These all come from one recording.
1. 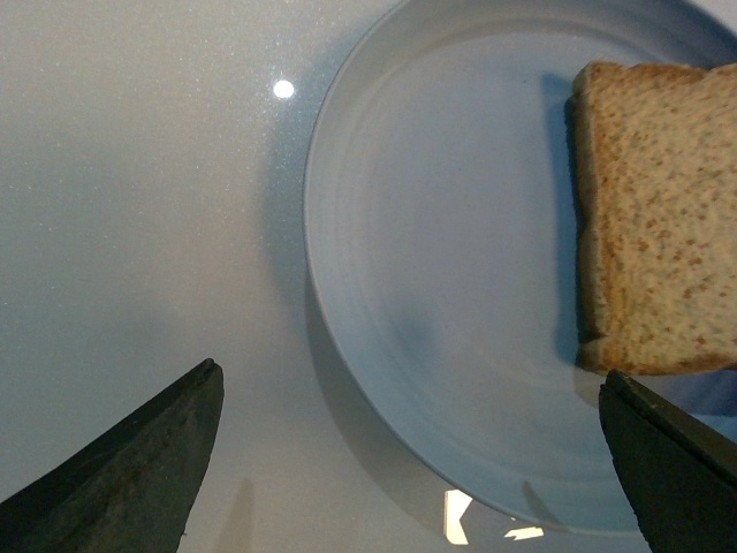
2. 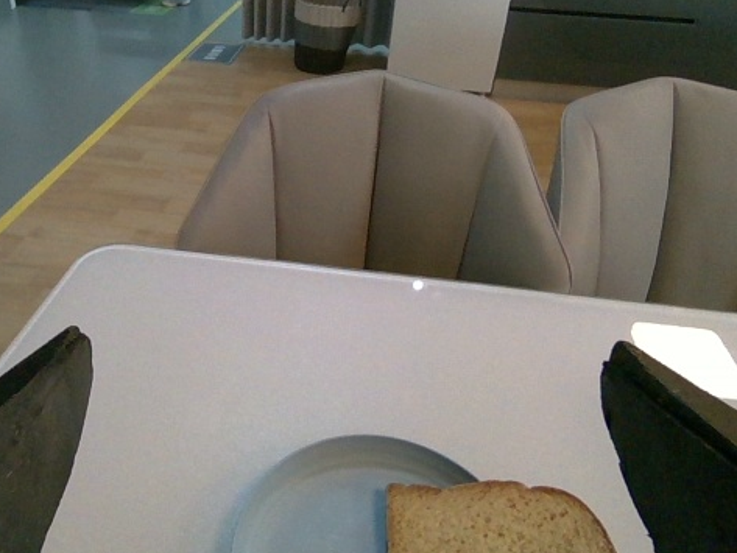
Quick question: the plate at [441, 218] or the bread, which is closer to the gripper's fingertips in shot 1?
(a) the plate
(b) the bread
(a) the plate
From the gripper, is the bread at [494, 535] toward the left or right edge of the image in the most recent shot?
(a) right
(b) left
(a) right
